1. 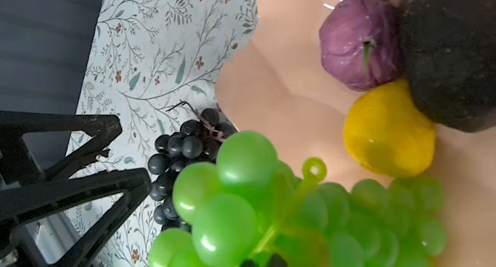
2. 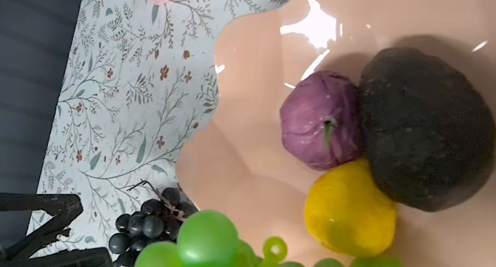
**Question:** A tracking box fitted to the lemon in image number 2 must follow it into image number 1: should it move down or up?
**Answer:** up

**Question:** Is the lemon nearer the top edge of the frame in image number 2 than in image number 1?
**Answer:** no

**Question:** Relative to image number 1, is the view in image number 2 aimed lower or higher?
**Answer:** higher

